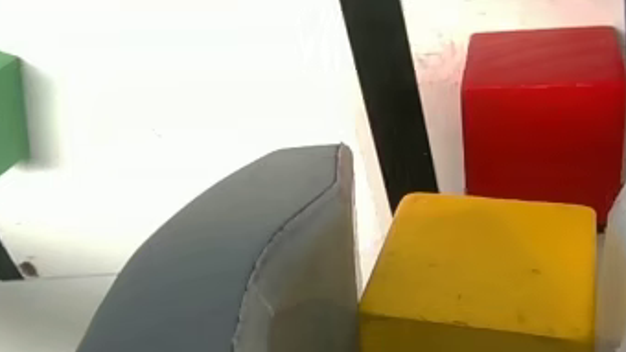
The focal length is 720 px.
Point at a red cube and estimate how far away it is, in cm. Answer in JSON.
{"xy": [545, 93], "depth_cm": 17.5}
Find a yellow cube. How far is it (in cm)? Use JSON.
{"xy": [475, 308], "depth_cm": 11.4}
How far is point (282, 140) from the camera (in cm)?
24.4
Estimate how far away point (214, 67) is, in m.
0.234
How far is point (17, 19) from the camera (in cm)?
24.0
